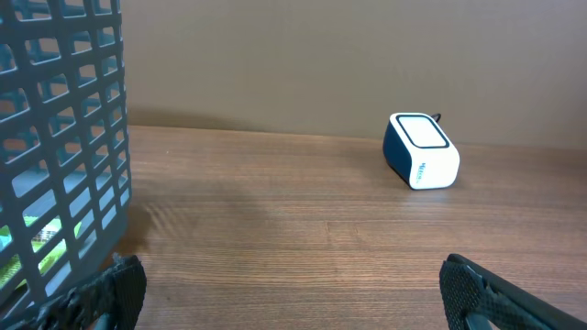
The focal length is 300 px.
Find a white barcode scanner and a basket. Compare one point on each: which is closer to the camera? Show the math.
White barcode scanner: pixel (420, 152), depth ~ 45.8 cm
Basket: pixel (64, 134), depth ~ 20.7 cm
Comparison: 20.7 < 45.8
Closer to the camera: basket
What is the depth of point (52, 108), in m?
0.189
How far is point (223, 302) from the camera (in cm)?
27.8
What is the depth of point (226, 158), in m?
0.518
